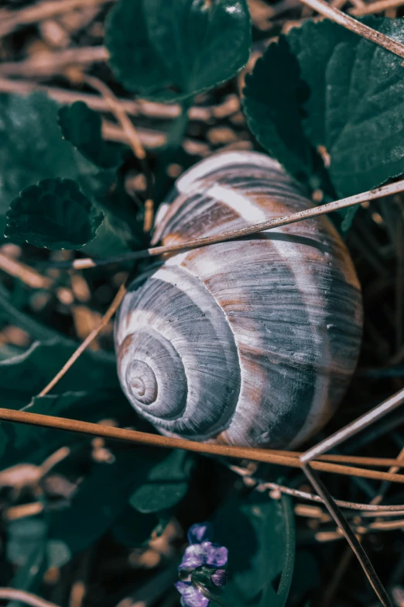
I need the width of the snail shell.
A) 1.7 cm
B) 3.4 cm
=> B
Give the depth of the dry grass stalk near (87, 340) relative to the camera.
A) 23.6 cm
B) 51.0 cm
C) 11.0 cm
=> C
